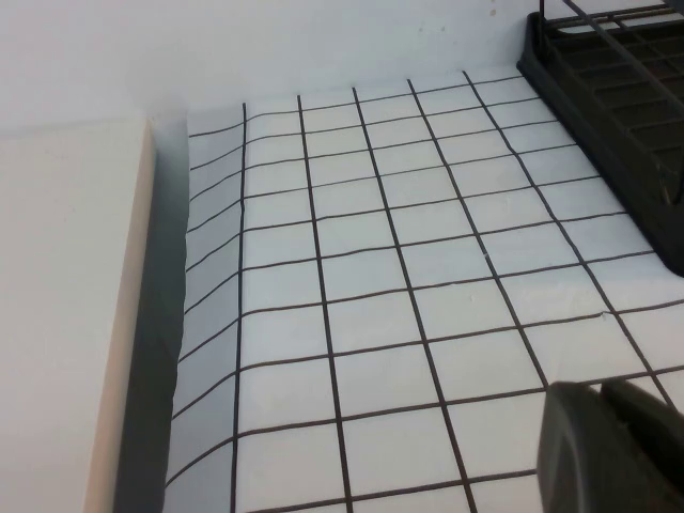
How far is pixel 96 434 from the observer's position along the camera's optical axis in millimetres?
322

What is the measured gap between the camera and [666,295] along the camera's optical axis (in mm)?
356

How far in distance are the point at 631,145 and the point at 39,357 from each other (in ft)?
1.259

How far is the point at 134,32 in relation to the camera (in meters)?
0.543

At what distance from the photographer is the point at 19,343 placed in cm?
37.7

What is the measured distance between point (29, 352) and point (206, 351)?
0.334ft

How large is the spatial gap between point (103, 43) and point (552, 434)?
538mm

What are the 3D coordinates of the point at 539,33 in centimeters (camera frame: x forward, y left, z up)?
(56.7, -16.8, 19.8)

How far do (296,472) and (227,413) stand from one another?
0.172 ft

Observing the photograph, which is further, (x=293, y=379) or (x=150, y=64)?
(x=150, y=64)

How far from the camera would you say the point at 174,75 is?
57.2 cm

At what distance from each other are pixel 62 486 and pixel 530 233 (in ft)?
0.966

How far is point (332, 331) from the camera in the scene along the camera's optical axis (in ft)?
1.175

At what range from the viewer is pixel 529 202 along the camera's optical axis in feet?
1.429

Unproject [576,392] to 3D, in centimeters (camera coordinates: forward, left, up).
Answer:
(10.6, -3.8, -2.1)

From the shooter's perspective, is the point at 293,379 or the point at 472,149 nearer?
the point at 293,379

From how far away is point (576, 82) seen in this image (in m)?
0.501

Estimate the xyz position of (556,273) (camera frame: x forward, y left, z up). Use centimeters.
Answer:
(37.8, -12.2, -0.6)

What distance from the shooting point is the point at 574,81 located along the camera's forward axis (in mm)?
506

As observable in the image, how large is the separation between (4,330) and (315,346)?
7.45 inches

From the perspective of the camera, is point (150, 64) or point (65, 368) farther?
point (150, 64)
